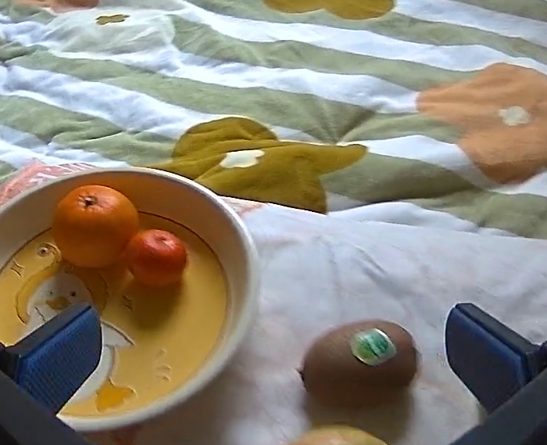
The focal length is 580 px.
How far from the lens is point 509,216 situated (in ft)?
2.251

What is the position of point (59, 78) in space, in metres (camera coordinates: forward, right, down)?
(0.884, -0.349, -0.230)

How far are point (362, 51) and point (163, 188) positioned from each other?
0.616 meters

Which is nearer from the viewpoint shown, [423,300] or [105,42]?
[423,300]

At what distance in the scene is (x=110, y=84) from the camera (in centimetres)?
86.9

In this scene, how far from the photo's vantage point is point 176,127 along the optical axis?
80.5 cm

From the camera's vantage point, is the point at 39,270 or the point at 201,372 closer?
the point at 201,372

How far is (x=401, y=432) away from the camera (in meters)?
0.304

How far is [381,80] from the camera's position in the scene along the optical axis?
86.6 centimetres

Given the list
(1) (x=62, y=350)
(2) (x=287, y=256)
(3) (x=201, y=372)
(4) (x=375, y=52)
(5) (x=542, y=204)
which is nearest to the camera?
(1) (x=62, y=350)

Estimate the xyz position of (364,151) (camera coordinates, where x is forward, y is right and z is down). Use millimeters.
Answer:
(731, 116, -90)

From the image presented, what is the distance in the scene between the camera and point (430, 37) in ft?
3.100

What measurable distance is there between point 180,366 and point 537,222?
1.725ft

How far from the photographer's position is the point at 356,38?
3.092ft

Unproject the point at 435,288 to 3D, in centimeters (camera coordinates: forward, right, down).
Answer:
(37.2, 10.6, 4.4)

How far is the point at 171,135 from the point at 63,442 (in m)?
0.750

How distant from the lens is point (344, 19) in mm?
981

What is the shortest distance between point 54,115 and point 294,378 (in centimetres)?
65.4

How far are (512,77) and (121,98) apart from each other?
617 millimetres

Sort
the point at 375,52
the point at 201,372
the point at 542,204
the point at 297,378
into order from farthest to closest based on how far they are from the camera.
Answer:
the point at 375,52 → the point at 542,204 → the point at 297,378 → the point at 201,372

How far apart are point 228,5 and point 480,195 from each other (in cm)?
58.9

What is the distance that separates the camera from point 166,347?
33.6cm
